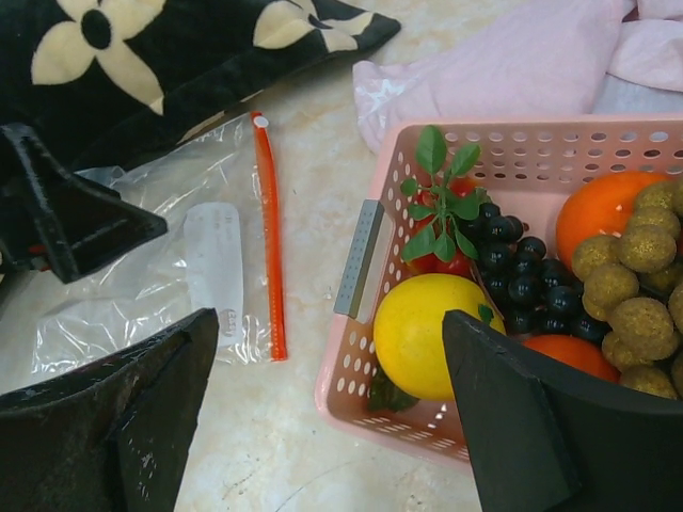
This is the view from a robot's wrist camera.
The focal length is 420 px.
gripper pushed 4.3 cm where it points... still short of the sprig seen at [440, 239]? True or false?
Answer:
True.
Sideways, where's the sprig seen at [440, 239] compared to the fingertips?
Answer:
6.7 cm to the right.
